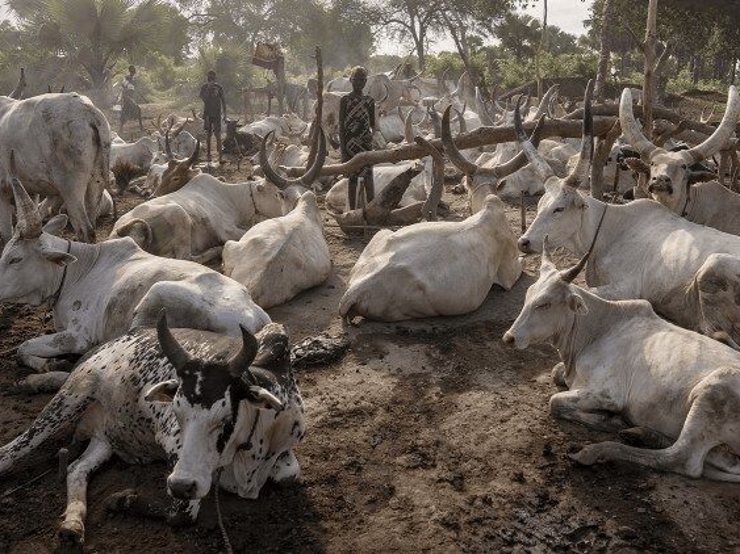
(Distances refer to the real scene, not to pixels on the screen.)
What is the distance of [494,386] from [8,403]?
3534 mm

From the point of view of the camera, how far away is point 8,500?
13.1 feet

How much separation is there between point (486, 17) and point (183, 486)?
3986 centimetres

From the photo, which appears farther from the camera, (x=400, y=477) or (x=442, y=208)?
(x=442, y=208)

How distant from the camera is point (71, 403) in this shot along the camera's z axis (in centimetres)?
430

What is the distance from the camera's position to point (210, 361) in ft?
11.3

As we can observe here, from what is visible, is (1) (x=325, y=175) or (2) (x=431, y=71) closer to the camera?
(1) (x=325, y=175)

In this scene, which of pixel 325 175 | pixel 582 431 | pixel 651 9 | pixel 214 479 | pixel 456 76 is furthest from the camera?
pixel 456 76

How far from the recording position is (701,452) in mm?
3983

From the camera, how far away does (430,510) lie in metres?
3.87

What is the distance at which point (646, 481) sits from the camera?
4.00 m

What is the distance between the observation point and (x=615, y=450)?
4.16 m

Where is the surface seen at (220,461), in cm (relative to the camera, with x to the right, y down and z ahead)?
(-73, 90, 348)

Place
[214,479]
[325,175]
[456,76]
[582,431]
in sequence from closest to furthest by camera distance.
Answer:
[214,479] → [582,431] → [325,175] → [456,76]

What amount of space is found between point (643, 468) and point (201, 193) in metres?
6.85

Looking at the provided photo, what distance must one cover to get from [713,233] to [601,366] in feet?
6.68

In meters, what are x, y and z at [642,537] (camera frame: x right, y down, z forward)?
(1.39, 1.33, 3.57)

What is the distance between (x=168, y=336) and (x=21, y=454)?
1.50 metres

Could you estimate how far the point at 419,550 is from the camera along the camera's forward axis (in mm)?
3544

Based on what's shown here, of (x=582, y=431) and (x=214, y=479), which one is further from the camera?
(x=582, y=431)

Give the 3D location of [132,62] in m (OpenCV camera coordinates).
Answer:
(-12.23, -11.06, 36.80)

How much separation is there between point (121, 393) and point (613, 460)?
2.93m

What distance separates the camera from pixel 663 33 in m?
25.6
